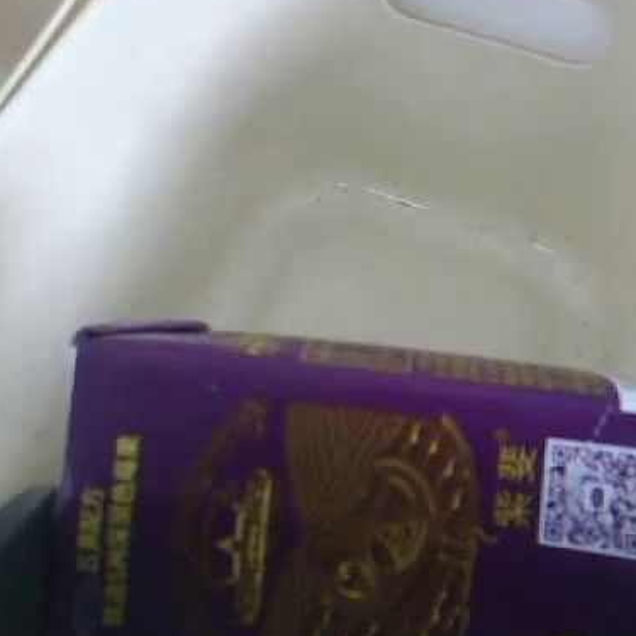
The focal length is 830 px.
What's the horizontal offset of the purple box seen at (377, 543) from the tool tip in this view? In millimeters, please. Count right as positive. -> 1
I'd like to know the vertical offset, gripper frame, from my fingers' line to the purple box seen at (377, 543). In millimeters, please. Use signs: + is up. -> 17
